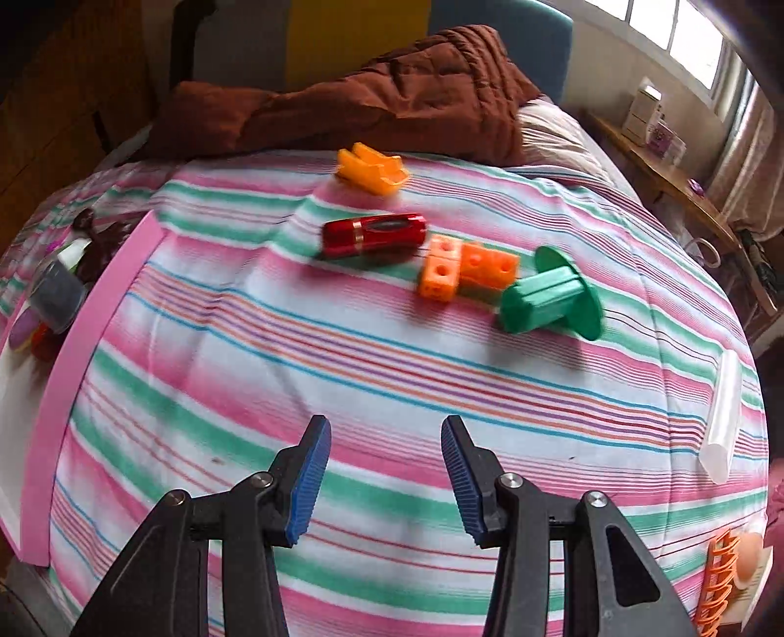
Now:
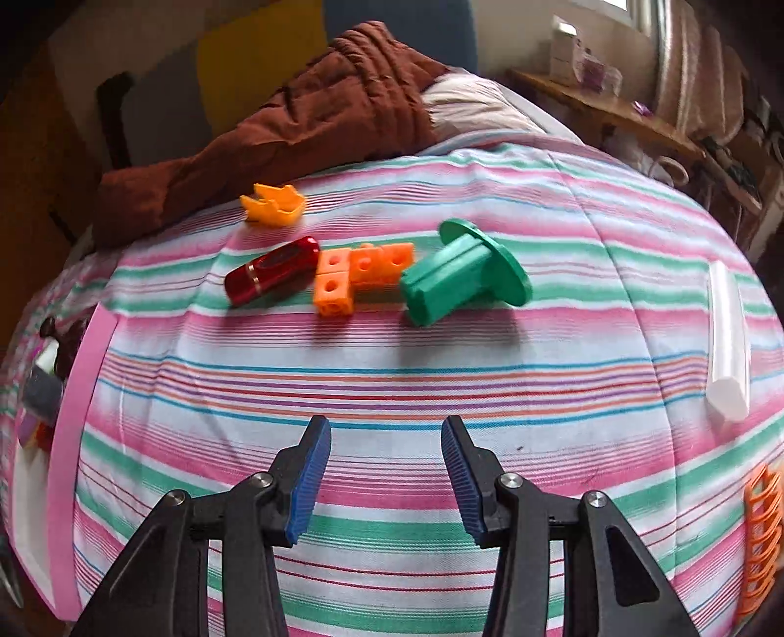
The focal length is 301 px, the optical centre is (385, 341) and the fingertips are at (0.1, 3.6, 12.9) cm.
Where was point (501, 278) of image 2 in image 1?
[584, 313]
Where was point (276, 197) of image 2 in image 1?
[382, 163]
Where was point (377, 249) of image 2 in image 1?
[487, 250]
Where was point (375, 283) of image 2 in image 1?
[479, 281]
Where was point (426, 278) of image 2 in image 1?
[535, 293]
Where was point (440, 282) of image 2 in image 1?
[546, 301]
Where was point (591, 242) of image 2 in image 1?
[641, 302]
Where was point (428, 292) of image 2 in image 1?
[536, 307]
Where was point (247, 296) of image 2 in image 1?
[341, 252]
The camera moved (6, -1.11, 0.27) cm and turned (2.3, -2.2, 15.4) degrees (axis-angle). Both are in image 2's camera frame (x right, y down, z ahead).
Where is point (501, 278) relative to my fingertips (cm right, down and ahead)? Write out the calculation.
Match in image 1: (584, 313)
Lens distortion: too large to triangulate
Depth by eye: about 15.8 cm
Right of the camera: about 6.6 cm
Down from the camera: about -3.6 cm
Offset = (right, down, depth) - fingertips = (6.6, -3.6, 15.8) - (0.1, 3.6, 12.9) = (6.5, -7.2, 2.9) cm
Would closing now pinch that exact spot? no
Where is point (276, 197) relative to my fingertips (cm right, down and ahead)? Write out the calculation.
Match in image 1: (382, 163)
Lens distortion: too large to triangulate
Depth by eye: about 23.2 cm
Right of the camera: about -9.6 cm
Down from the camera: about -12.8 cm
Offset = (right, down, depth) - fingertips = (-9.6, -12.8, 23.2) - (0.1, 3.6, 12.9) = (-9.7, -16.4, 10.3) cm
Would closing now pinch that exact spot? no
